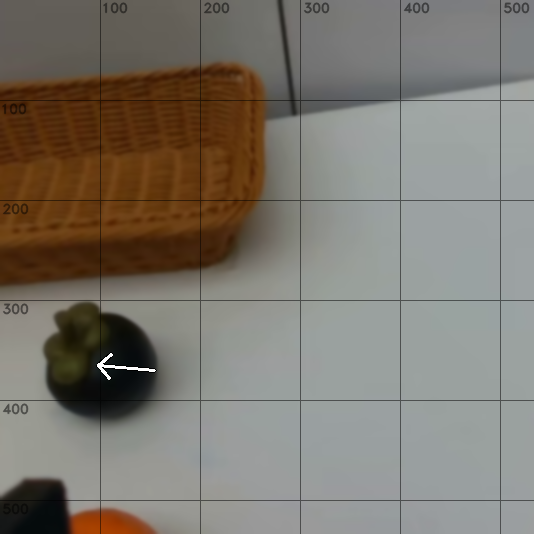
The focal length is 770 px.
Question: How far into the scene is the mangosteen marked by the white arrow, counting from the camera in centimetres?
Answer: 44.2 centimetres

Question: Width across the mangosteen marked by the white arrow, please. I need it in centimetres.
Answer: 6.6 centimetres

